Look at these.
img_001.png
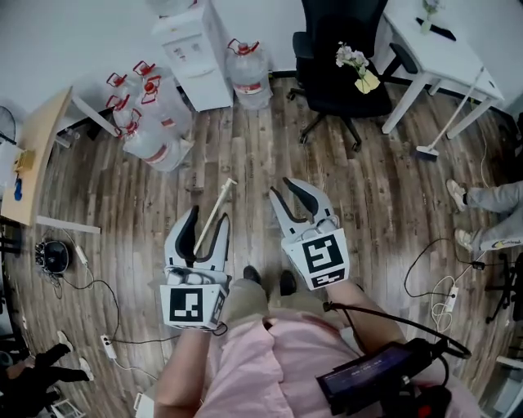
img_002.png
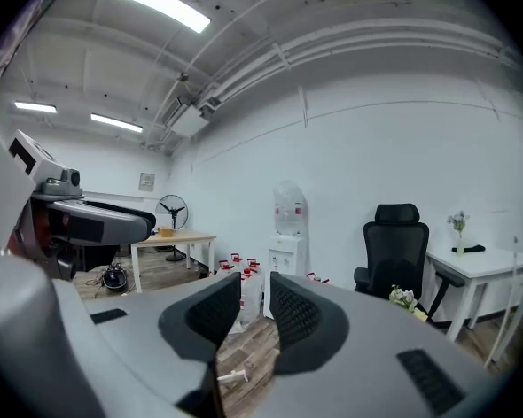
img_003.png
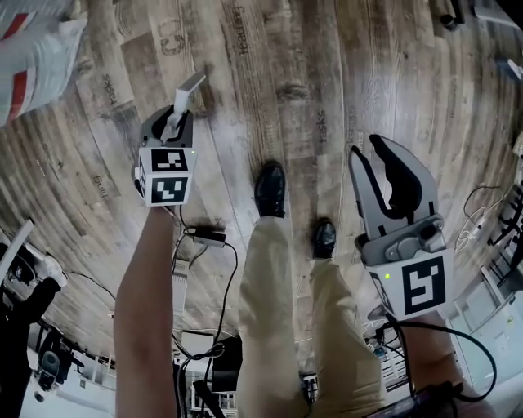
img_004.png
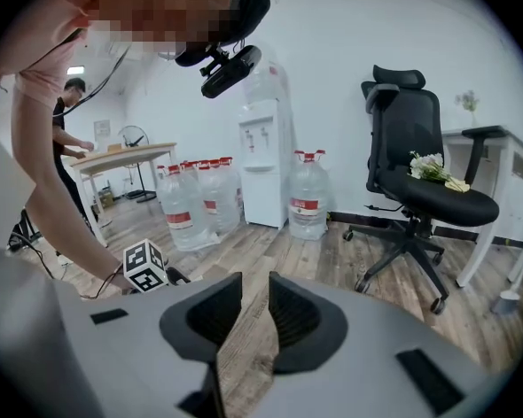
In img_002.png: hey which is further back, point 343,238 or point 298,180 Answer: point 298,180
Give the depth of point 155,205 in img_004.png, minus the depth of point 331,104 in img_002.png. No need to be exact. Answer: 0.6 metres
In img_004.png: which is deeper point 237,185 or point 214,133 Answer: point 214,133
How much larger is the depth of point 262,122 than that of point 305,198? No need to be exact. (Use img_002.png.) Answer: 0.4 metres
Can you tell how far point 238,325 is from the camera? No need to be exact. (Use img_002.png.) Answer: 1.0 metres
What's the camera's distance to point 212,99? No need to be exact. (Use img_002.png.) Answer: 1.7 metres
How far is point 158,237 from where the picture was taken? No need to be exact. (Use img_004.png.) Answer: 0.9 metres
